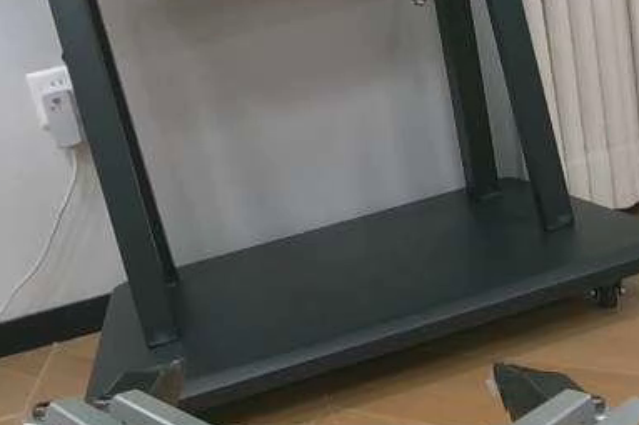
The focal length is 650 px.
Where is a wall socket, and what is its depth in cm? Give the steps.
Position in the image: (47, 85)
Edge pixels: (46, 70), (64, 147)
Apparent size = √((64 − 46)² + (147 − 70)²) = 79 px
Real size ≈ 12.2 cm
Distance = focal length × real size ÷ apparent size = 650 × 12.2 ÷ 79 = 100.4 cm
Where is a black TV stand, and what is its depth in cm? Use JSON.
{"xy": [267, 315], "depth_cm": 80.2}
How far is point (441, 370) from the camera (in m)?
0.76
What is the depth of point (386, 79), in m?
1.10
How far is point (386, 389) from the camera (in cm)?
74.7
